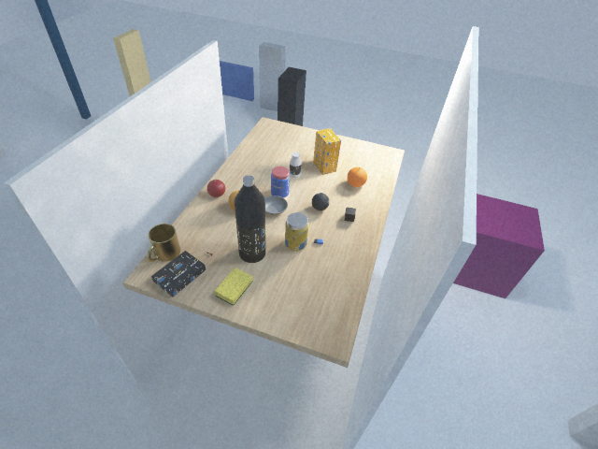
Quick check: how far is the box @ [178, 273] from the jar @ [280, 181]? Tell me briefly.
Measured in 3D, the distance from the box @ [178, 273] to the jar @ [280, 181] is 485 millimeters.

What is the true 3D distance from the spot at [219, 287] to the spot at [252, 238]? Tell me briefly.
distance from the spot at [219, 287] to the spot at [252, 238] is roughly 173 millimeters

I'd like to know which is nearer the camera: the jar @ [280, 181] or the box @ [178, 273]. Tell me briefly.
Between the jar @ [280, 181] and the box @ [178, 273], the lens is nearest to the box.

